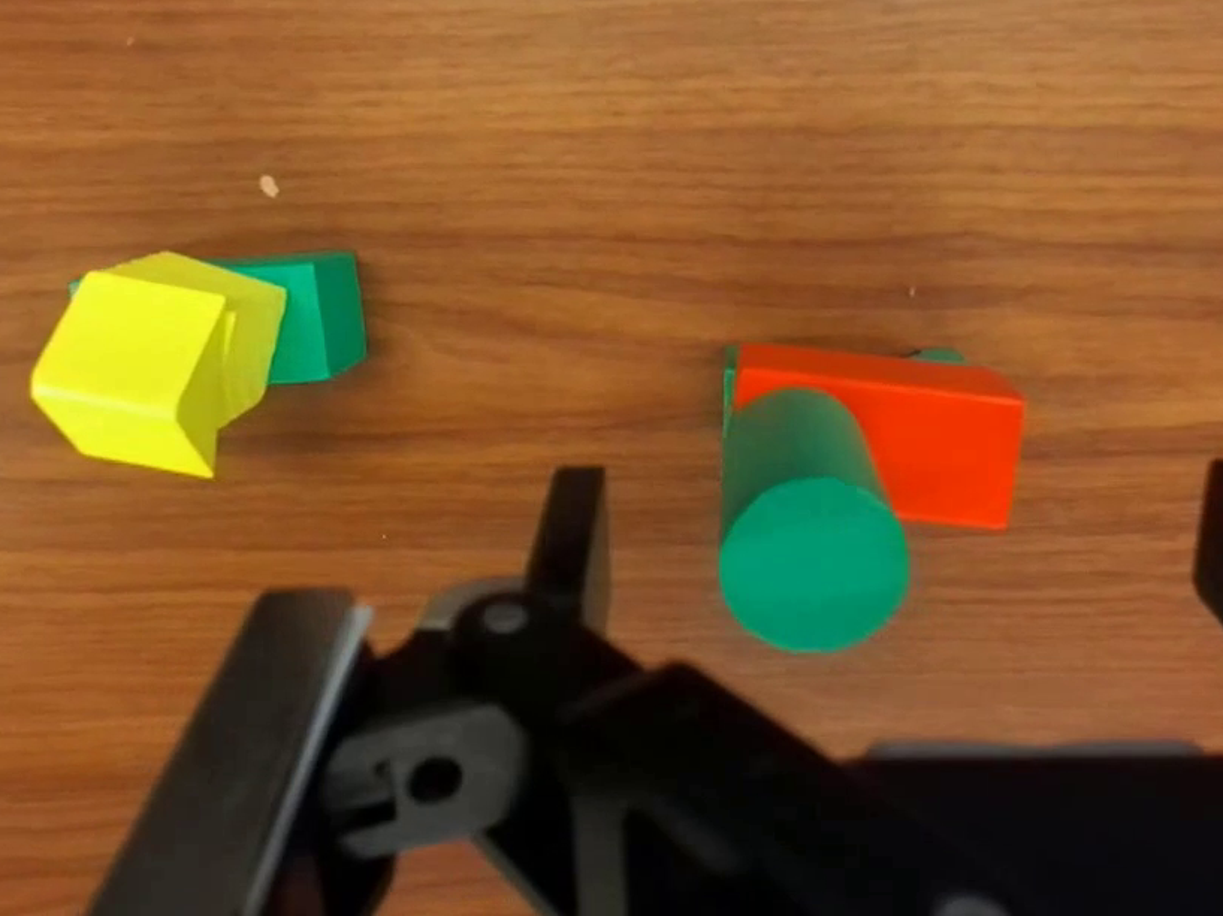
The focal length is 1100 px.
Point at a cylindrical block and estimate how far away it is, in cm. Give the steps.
Location: (815, 559)
Edges: (722, 520), (897, 520)
Size in the image = 897 − 722 = 175 px
True size ≈ 2.8 cm
Distance from the camera = focal length × true size / size in the image = 1100 × 2.8 / 175 = 17.6 cm
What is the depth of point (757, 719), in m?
0.091
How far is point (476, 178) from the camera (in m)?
0.287
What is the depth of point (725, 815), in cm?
8.0
